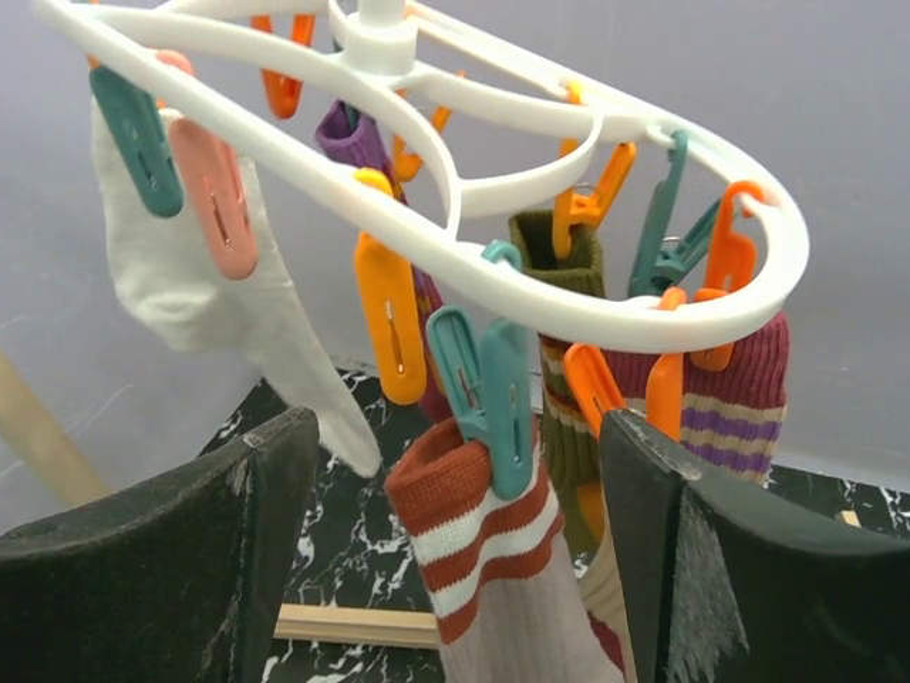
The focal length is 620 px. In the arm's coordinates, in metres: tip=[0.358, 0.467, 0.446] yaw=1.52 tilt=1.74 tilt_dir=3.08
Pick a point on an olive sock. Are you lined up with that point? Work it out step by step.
Olive sock: at (575, 261)
Going straight down, the gripper lands at: (470, 516)
Error right in the image ≈ 0.043 m
Error up in the image ≈ 0.114 m
Image right, in the arm's axes = (cos(yaw), sin(yaw)) = (cos(1.52), sin(1.52)) = (0.051, 0.999)
Image up, in the arm's axes = (-sin(yaw), cos(yaw)) = (-0.999, 0.051)
Move = error right · image right + error up · image up = 0.043 · (0.051, 0.999) + 0.114 · (-0.999, 0.051) = (-0.112, 0.049) m
New position = tip + move = (0.358, 0.467) + (-0.112, 0.049) = (0.246, 0.516) m
Distance to move = √((-0.112)² + 0.049²) = 0.122 m
Lined up (within 0.02 m)? 0.122 ≥ 0.02, so no
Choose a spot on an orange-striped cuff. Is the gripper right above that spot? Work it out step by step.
Orange-striped cuff: at (495, 528)
Going straight down, the gripper lands at: (470, 516)
Error right in the image ≈ 0.007 m
Error up in the image ≈ 0.005 m
Image right, in the arm's axes = (cos(yaw), sin(yaw)) = (cos(1.52), sin(1.52)) = (0.051, 0.999)
Image up, in the arm's axes = (-sin(yaw), cos(yaw)) = (-0.999, 0.051)
Move = error right · image right + error up · image up = 0.007 · (0.051, 0.999) + 0.005 · (-0.999, 0.051) = (-0.005, 0.007) m
New position = tip + move = (0.358, 0.467) + (-0.005, 0.007) = (0.353, 0.474) m
Distance to move = √((-0.005)² + 0.007²) = 0.009 m
Lined up (within 0.02 m)? 0.009 < 0.02, so yes
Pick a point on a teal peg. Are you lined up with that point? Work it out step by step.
Teal peg: at (486, 376)
Going straight down, the gripper lands at: (470, 516)
Error right in the image ≈ 0.008 m
Error up in the image ≈ 0.024 m
Image right, in the arm's axes = (cos(yaw), sin(yaw)) = (cos(1.52), sin(1.52)) = (0.051, 0.999)
Image up, in the arm's axes = (-sin(yaw), cos(yaw)) = (-0.999, 0.051)
Move = error right · image right + error up · image up = 0.008 · (0.051, 0.999) + 0.024 · (-0.999, 0.051) = (-0.024, 0.009) m
New position = tip + move = (0.358, 0.467) + (-0.024, 0.009) = (0.334, 0.476) m
Distance to move = √((-0.024)² + 0.009²) = 0.026 m
Lined up (within 0.02 m)? 0.026 ≥ 0.02, so no
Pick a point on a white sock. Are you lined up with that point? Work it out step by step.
White sock: at (211, 305)
Going straight down, the gripper lands at: (470, 516)
Error right in the image ≈ -0.142 m
Error up in the image ≈ 0.162 m
Image right, in the arm's axes = (cos(yaw), sin(yaw)) = (cos(1.52), sin(1.52)) = (0.051, 0.999)
Image up, in the arm's axes = (-sin(yaw), cos(yaw)) = (-0.999, 0.051)
Move = error right · image right + error up · image up = -0.142 · (0.051, 0.999) + 0.162 · (-0.999, 0.051) = (-0.169, -0.134) m
New position = tip + move = (0.358, 0.467) + (-0.169, -0.134) = (0.189, 0.333) m
Distance to move = √((-0.169)² + (-0.134)²) = 0.216 m
Lined up (within 0.02 m)? 0.216 ≥ 0.02, so no
